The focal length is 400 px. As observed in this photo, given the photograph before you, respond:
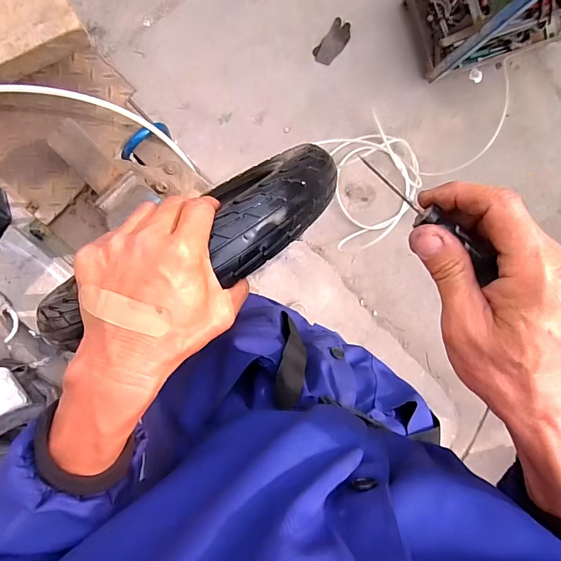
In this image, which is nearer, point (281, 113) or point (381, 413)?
point (381, 413)

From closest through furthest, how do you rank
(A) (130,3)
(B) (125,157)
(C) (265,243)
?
(C) (265,243) < (B) (125,157) < (A) (130,3)

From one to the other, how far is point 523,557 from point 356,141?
1.42 metres

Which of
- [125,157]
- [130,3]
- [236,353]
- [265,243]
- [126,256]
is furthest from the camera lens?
[130,3]

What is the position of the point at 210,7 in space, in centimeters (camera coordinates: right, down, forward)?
(-23.2, -90.8, 132.7)

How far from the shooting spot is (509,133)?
5.293 ft

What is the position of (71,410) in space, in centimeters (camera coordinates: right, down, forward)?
(-13.9, 8.6, 26.5)

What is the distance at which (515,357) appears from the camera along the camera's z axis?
0.21 m

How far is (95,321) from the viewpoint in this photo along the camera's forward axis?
26.6 cm

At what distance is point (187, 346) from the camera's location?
27.9cm

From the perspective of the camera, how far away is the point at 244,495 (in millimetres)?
243

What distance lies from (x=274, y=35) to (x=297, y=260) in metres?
0.78

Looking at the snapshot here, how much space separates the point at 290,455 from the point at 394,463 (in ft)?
0.28

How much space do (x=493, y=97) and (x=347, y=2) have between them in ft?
2.24

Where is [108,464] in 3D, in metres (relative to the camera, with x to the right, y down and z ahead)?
(-0.116, 0.125, 0.270)

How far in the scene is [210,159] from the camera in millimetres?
1440

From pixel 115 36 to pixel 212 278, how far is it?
1420 millimetres

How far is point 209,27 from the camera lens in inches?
52.90

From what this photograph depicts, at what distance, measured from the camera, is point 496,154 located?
161.9 centimetres

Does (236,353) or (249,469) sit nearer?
(249,469)

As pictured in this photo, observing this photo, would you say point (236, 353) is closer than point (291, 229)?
No

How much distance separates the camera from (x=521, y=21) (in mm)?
1186

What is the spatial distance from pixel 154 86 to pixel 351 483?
1436mm
